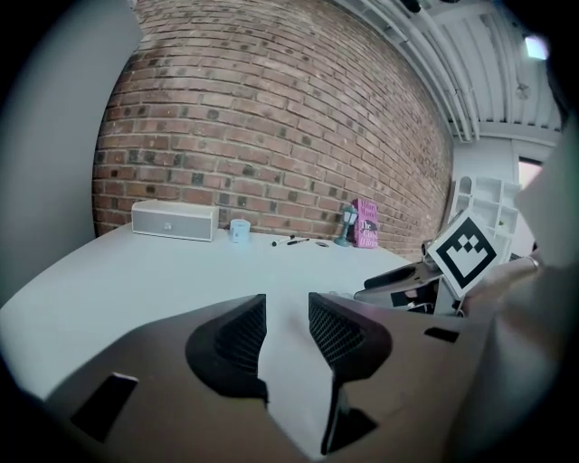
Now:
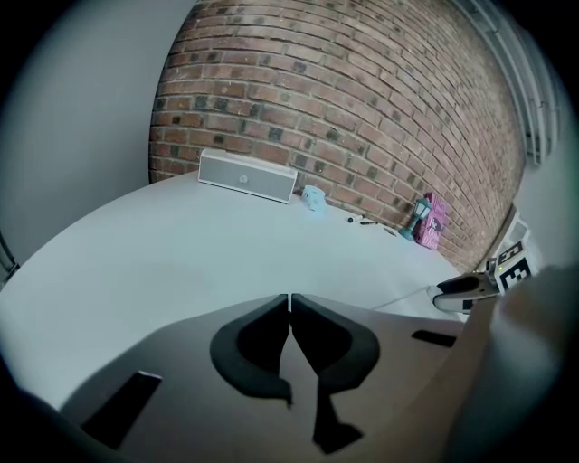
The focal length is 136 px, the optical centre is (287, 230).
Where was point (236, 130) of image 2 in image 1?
[164, 179]
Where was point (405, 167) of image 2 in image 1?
[324, 184]
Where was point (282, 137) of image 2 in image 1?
[204, 181]
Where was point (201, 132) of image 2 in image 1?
[135, 184]
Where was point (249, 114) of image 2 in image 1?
[173, 164]
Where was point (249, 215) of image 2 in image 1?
[169, 259]
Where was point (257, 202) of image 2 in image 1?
[181, 245]
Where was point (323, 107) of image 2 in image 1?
[236, 147]
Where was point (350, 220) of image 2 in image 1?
[274, 243]
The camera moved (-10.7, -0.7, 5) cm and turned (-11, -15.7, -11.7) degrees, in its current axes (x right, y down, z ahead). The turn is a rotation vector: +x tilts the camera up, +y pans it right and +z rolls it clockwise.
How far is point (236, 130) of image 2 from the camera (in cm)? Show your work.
In image 1: (164, 179)
Lens distortion: too large to triangulate
Depth ≈ 35.7 cm
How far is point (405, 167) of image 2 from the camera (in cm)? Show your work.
In image 1: (324, 184)
Lens distortion: too large to triangulate
Depth ≈ 40.7 cm
